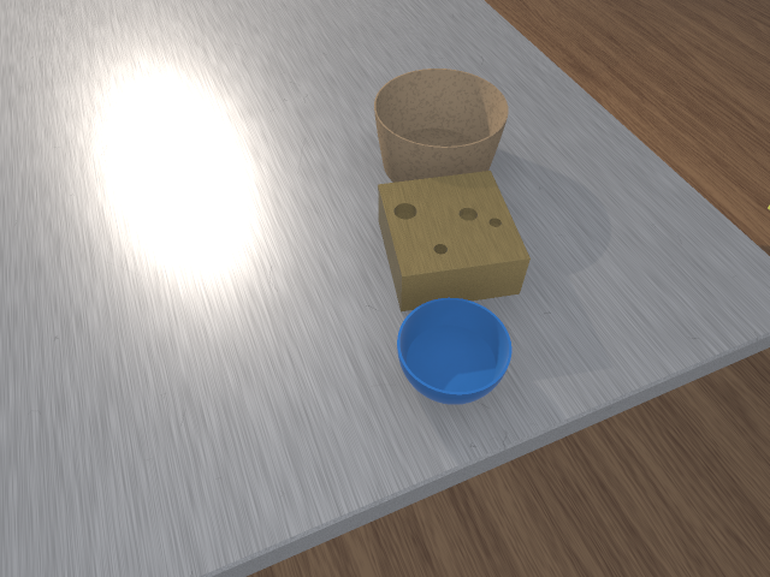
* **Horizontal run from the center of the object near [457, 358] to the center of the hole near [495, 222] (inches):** 3.9
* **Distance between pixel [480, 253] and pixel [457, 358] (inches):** 2.9
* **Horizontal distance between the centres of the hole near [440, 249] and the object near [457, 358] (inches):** 2.7
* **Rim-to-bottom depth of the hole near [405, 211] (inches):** 0.4
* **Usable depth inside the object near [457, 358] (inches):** 0.9
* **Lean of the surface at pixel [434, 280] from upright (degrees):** 0
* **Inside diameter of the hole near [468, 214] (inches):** 0.5
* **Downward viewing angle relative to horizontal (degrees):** 52
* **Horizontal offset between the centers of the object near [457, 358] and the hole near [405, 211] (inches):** 4.3
